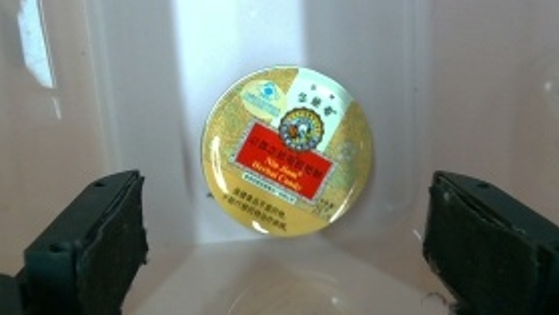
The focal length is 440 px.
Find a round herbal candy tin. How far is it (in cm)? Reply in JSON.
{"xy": [285, 135], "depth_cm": 17.5}
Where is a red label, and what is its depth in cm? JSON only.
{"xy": [295, 169], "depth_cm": 17.7}
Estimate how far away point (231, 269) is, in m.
0.21
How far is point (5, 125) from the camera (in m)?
0.20
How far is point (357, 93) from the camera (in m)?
0.20
